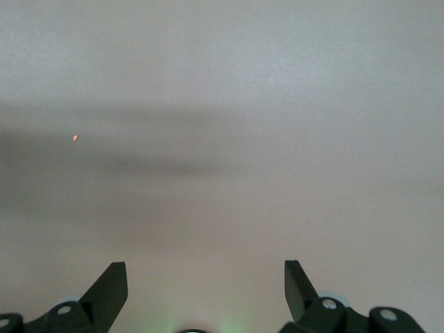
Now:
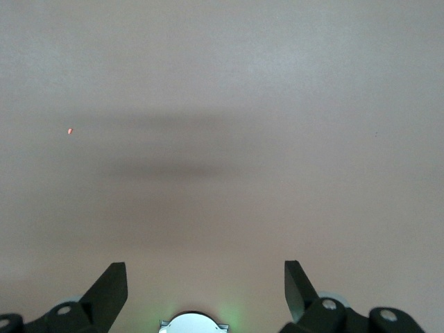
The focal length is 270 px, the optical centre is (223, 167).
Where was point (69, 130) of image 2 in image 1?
[74, 136]
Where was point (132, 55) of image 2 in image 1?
[146, 61]
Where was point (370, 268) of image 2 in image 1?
[379, 291]
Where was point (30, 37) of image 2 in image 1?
[39, 36]
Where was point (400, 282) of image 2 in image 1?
[409, 307]
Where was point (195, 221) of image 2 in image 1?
[202, 237]
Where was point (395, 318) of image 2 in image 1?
on the gripper
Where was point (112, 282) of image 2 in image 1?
on the gripper
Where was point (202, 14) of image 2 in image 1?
[224, 23]
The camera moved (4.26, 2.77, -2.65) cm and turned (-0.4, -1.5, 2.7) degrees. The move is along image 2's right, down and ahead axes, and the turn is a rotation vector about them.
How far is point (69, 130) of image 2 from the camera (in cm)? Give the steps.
Same point in image 1: (74, 136)
Lens distortion: small
Corrected for the turn = (74, 136) rotated by (0.4, 1.5, -2.7) degrees = (82, 141)
Parallax in x = 82 - 69 = 13 px
Pixels from centre = 82 - 223 = -141 px
Depth = (focal length · move right - pixels from centre · move ahead) / parallax = (270 · 4.26 - (-141) · (-2.65)) / 13 = (1150.2 - 373.65) / 13 = 776.55 / 13 = 59.7 cm
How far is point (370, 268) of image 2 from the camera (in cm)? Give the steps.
Same point in image 1: (379, 291)
Lens distortion: small
Corrected for the turn = (379, 291) rotated by (0.4, 1.5, -2.7) degrees = (394, 283)
Parallax in x = 394 - 370 = 24 px
Pixels from centre = 394 - 223 = 171 px
Depth = (focal length · move right - pixels from centre · move ahead) / parallax = (270 · 4.26 - 171 · (-2.65)) / 24 = (1150.2 - (-453.15)) / 24 = 1603.35 / 24 = 66.8 cm
